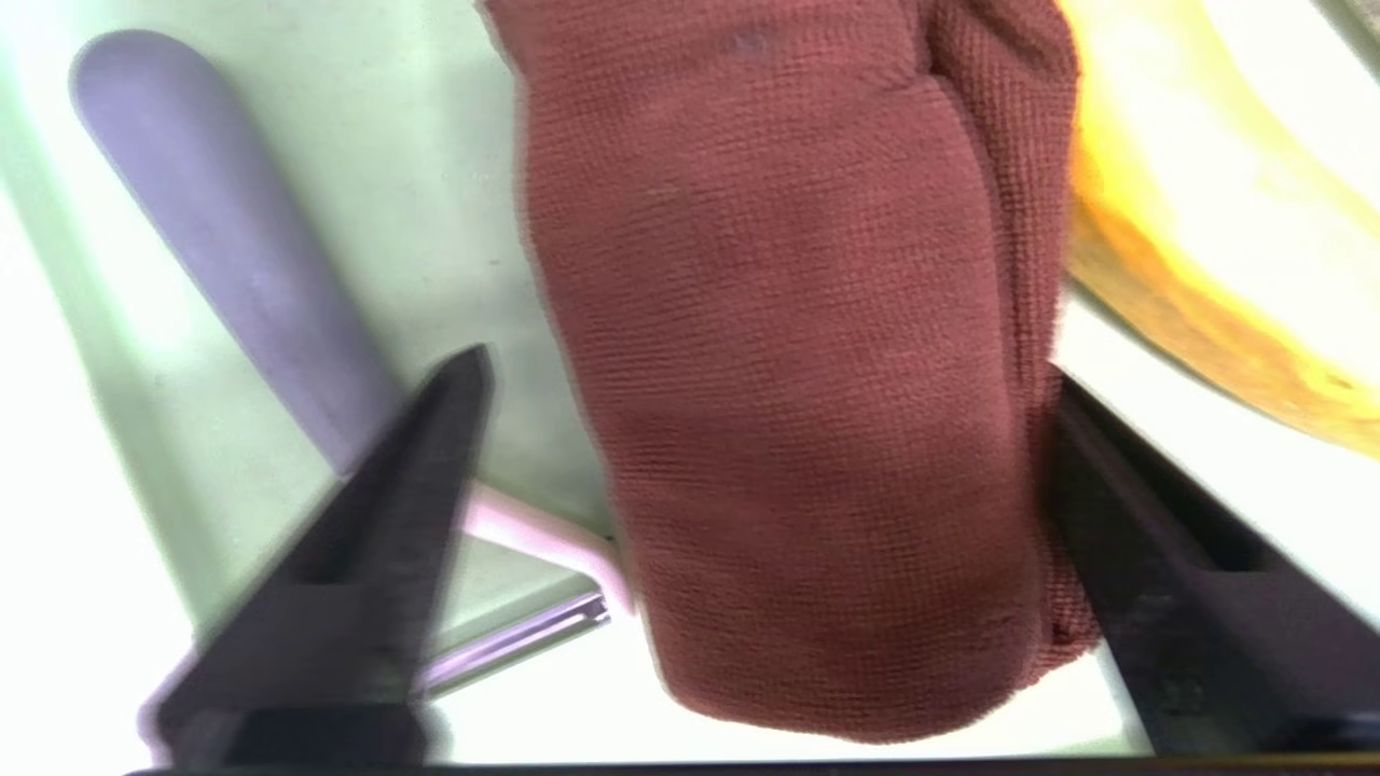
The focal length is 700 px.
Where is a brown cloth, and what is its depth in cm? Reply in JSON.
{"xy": [798, 152], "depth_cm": 8.6}
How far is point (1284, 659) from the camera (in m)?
0.07
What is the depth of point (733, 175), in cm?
8.7
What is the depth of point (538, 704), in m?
0.16
